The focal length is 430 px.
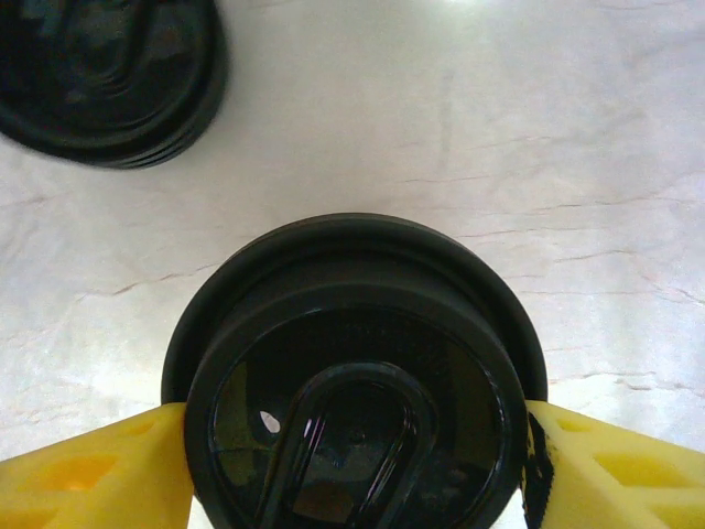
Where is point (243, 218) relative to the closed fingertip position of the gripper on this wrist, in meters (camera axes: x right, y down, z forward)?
(-0.049, -0.057, 0.108)

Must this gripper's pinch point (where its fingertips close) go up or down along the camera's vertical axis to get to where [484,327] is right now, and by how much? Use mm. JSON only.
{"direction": "up", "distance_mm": 23}

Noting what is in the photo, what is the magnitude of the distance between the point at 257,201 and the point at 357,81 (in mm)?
70

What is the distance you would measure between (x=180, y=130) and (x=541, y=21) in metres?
0.159

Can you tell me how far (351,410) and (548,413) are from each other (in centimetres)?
3.8

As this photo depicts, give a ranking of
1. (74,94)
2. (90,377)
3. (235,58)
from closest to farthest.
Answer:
(74,94)
(235,58)
(90,377)

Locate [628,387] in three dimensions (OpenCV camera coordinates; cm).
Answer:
(15.2, 6.5, 23.1)

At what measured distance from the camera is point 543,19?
0.613ft

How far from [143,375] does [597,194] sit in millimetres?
240

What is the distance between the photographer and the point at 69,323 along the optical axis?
8.22 inches

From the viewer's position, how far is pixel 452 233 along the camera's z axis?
0.207 meters

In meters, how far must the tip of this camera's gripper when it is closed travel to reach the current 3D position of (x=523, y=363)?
0.042

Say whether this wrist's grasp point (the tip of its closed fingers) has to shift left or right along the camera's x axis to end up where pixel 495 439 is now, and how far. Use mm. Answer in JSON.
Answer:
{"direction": "right", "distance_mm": 28}

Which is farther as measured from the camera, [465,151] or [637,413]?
[637,413]

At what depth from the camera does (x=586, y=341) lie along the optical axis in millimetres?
224

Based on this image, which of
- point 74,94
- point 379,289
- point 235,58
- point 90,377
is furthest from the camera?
point 90,377

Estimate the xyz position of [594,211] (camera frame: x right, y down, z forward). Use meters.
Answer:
(0.119, -0.027, 0.208)

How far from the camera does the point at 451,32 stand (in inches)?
7.34

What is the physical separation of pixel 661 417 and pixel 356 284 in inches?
9.71

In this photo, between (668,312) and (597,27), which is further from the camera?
(668,312)

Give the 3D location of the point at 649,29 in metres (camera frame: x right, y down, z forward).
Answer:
(0.134, -0.105, 0.190)

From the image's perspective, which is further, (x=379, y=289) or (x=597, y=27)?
(x=597, y=27)

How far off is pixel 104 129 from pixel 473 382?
0.146 metres

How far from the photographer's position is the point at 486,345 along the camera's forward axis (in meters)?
0.081

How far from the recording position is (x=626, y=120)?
0.199 metres

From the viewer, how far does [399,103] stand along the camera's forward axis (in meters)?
0.192

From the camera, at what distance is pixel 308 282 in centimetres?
8.1
